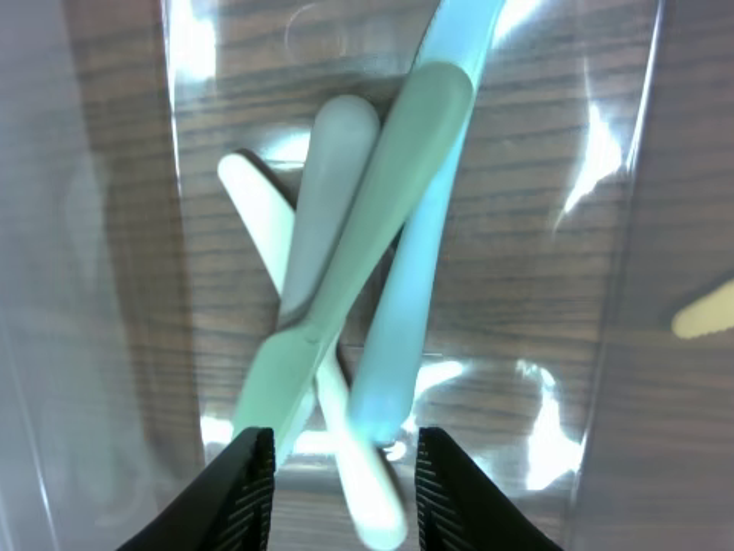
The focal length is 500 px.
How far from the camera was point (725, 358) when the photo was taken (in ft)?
0.63

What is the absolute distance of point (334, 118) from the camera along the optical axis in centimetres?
16.2

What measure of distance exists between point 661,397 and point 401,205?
130 mm

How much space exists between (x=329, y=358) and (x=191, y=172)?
88 mm

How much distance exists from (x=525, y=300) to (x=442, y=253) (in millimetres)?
36

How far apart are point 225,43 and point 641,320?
0.587 ft

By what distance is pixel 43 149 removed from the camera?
178 mm

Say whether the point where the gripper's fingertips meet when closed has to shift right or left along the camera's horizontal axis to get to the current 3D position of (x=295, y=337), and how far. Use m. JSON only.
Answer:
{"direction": "left", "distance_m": 0.020}

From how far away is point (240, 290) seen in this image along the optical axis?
0.19 m

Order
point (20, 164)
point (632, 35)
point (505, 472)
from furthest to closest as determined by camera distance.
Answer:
point (505, 472) → point (20, 164) → point (632, 35)

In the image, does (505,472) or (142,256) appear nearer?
(142,256)

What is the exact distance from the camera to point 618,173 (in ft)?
0.57

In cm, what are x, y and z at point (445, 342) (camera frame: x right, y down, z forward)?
(3.0, 2.6, 19.6)

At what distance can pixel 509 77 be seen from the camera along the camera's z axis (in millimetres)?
165

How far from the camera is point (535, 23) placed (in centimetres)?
16.0

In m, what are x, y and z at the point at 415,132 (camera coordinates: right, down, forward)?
(0.015, -0.045, 0.157)

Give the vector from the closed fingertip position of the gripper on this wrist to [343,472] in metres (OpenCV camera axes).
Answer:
(-0.004, 0.048, 0.113)

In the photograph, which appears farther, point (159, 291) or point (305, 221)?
point (159, 291)

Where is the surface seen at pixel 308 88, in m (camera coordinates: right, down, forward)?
(-0.020, -0.064, 0.168)

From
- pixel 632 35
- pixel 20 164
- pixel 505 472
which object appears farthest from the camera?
pixel 505 472

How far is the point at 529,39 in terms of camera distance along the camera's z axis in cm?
16.1

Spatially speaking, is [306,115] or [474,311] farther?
[474,311]

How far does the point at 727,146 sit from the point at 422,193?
0.332 feet

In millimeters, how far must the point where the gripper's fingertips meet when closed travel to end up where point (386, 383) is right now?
94

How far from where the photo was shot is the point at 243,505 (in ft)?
0.25

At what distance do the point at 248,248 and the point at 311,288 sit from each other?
31mm

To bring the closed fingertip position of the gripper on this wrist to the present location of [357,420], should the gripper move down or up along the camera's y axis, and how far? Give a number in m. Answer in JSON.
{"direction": "down", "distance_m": 0.022}
